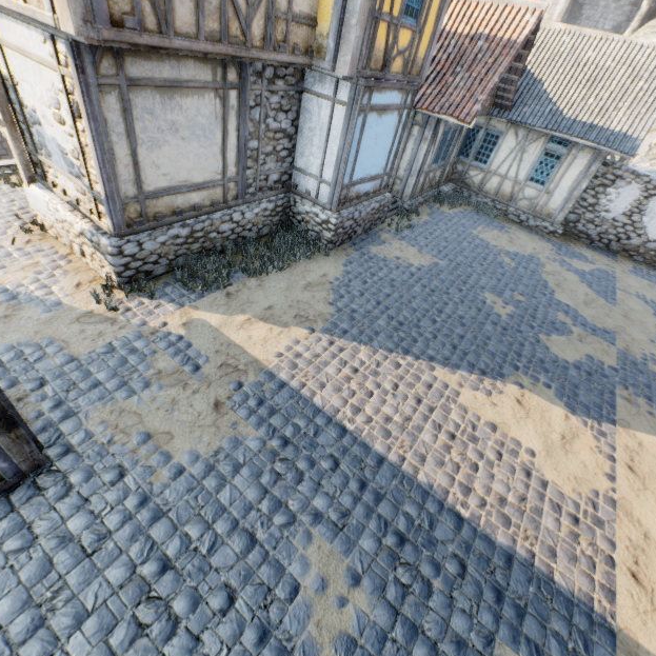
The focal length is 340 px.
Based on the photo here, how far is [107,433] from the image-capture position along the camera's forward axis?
462 cm

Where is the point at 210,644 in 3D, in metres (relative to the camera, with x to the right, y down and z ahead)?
(-1.16, 3.11, 3.32)

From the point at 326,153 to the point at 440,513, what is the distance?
8093mm

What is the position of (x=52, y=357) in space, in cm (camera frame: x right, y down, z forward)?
(-436, 47, 531)

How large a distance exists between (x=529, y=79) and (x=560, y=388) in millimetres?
12792

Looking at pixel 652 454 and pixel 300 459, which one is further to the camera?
pixel 652 454

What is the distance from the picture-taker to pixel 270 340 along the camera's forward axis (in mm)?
6527

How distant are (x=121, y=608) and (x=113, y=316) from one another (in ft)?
14.9

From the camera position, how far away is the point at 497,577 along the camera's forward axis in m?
4.27

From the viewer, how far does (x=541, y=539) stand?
473 centimetres

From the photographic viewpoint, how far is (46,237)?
24.6ft

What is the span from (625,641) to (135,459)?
642cm

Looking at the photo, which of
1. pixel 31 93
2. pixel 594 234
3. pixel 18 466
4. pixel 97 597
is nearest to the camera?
pixel 97 597

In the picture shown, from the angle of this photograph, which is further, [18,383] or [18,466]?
[18,383]

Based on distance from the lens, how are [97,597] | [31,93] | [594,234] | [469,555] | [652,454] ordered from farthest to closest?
[594,234] → [652,454] → [31,93] → [469,555] → [97,597]

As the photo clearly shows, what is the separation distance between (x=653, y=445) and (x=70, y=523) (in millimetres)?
9523

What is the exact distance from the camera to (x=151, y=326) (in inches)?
243

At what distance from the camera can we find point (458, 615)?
154 inches

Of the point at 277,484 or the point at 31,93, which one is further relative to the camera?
the point at 31,93

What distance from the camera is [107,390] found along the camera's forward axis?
5091 mm

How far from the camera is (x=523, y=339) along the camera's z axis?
8.25 metres

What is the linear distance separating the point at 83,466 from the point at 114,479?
17.2 inches

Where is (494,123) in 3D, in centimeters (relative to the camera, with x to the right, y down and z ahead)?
(685, -841, 1387)
